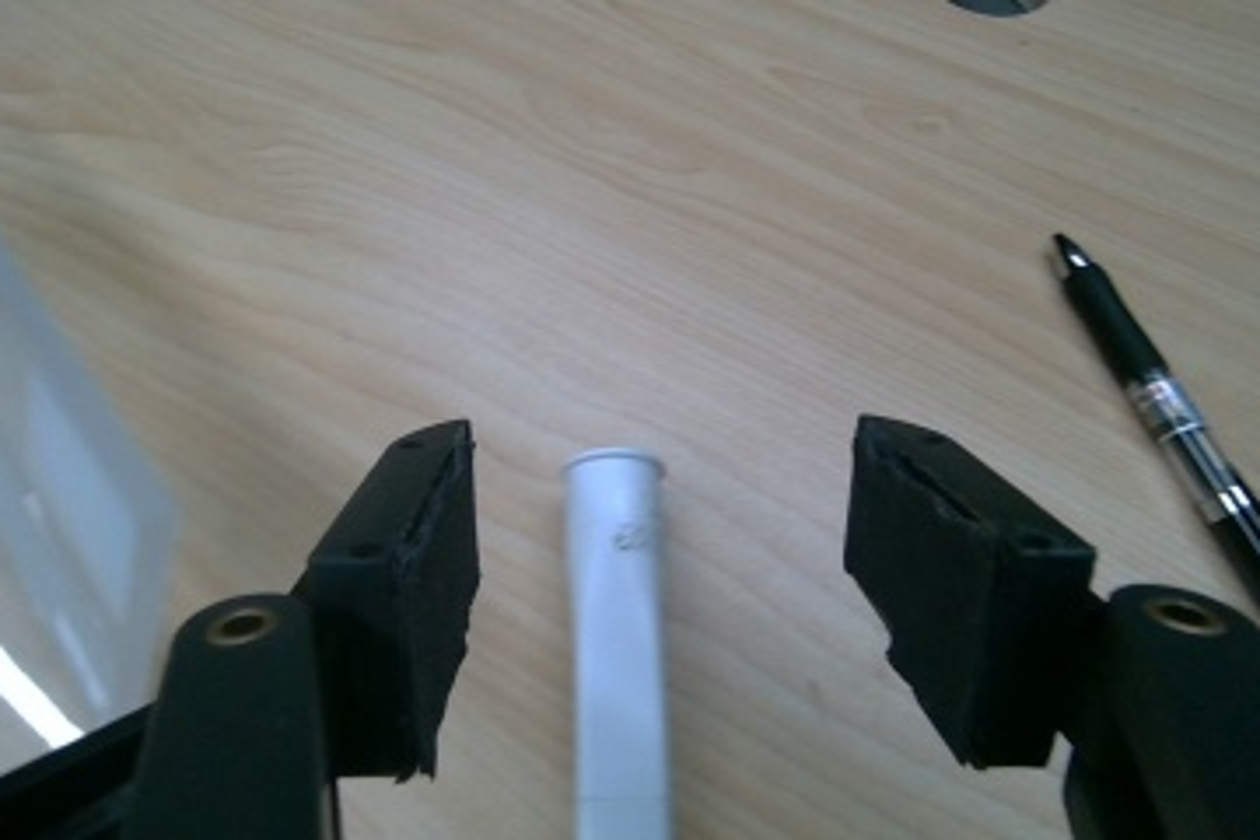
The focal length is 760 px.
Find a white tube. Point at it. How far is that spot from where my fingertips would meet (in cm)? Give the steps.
Where the fingertips would meet: at (660, 464), depth ≈ 11.2 cm
White tube: at (614, 477), depth ≈ 18.2 cm
Forward = object depth - fingertip depth = 18.2 - 11.2 = 7.0 cm
Right of the fingertips ≈ -0.6 cm
Down from the fingertips ≈ 0.7 cm
Straight-line distance = √(forward² + right² + down²) = √(7.0² + (-0.6)² + 0.7²) = 7.1 cm
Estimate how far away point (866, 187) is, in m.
0.259
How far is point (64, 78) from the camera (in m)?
0.298
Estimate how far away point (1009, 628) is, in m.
0.070
